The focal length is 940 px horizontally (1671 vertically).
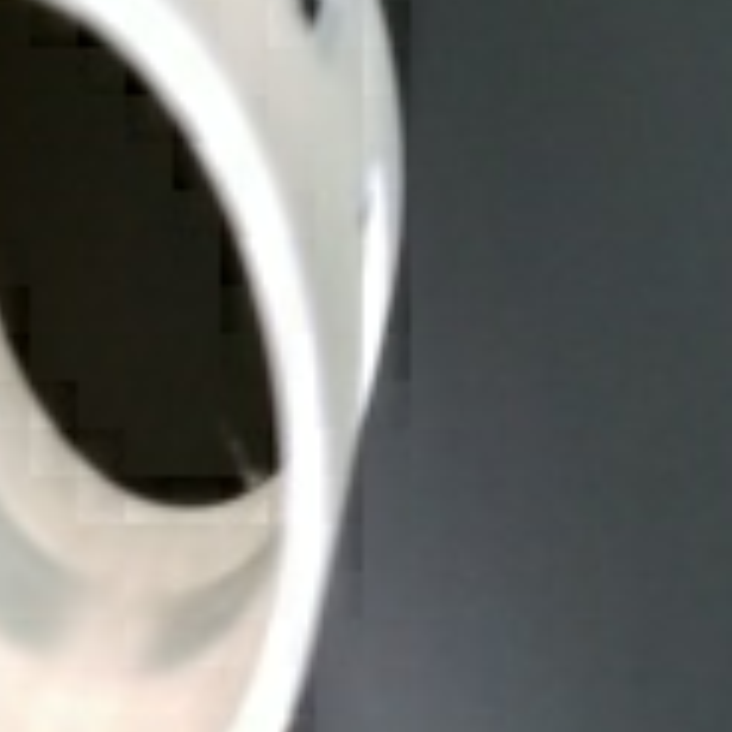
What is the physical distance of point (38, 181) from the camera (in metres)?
0.19

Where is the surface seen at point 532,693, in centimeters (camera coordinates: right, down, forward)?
(3.8, 4.2, 21.0)

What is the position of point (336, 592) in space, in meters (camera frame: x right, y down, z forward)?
(-0.007, 0.028, 0.206)

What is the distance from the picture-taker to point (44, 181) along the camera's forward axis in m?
0.19

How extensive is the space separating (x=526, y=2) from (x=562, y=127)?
0.63 inches

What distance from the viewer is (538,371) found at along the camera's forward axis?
200 millimetres

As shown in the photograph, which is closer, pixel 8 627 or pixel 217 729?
pixel 217 729

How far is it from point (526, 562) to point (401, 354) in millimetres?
39

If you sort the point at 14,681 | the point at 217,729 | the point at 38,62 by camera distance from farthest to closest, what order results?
the point at 38,62 > the point at 14,681 > the point at 217,729

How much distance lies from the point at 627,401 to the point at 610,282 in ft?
0.05

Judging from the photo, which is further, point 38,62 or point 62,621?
point 38,62

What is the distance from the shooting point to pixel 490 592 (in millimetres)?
207

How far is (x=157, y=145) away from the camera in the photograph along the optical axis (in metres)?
0.19

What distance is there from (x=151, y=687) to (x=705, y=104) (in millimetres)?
128

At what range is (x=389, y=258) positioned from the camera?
0.18 m

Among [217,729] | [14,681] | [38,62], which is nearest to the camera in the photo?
[217,729]

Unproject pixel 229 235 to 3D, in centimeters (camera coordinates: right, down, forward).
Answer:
(-2.8, -1.5, 19.3)

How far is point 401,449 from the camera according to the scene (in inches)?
7.93

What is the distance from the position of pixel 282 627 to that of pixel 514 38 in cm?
11.3

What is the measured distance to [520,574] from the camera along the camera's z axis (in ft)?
0.68

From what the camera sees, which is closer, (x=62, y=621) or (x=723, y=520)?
(x=62, y=621)

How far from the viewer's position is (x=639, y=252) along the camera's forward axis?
19.6cm
